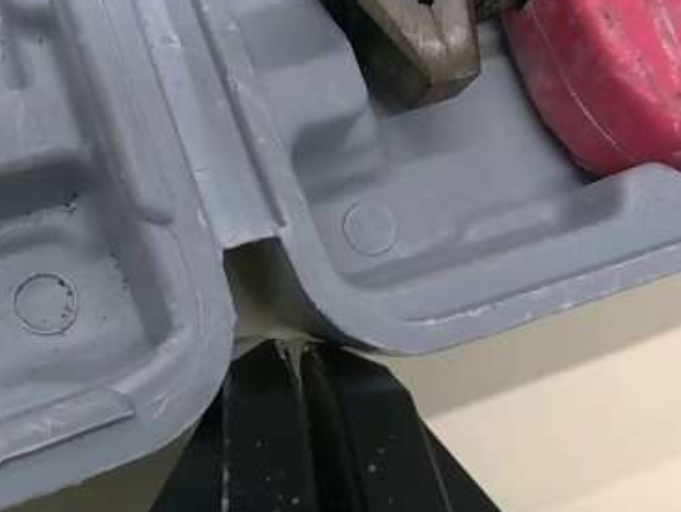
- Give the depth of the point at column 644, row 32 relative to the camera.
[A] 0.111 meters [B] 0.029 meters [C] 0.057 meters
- A
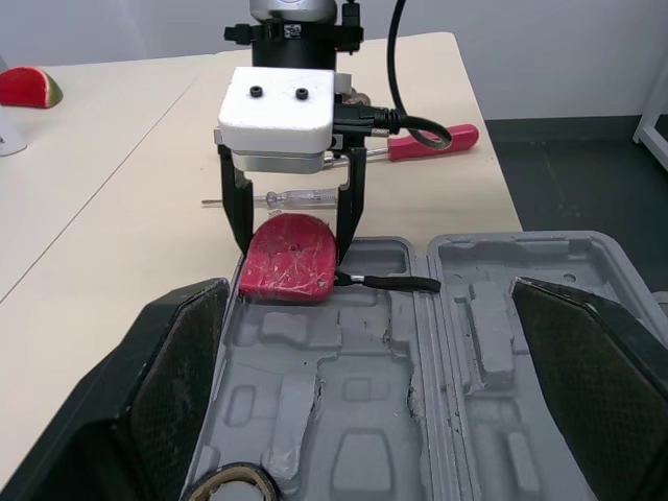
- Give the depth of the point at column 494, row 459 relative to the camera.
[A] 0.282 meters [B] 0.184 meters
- B
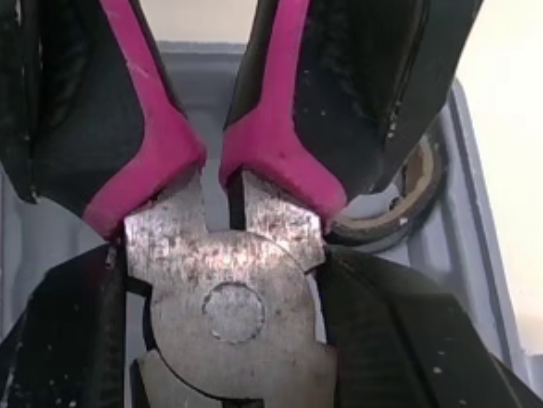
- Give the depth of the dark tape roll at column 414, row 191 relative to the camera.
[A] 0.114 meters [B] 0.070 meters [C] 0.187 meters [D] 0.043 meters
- C
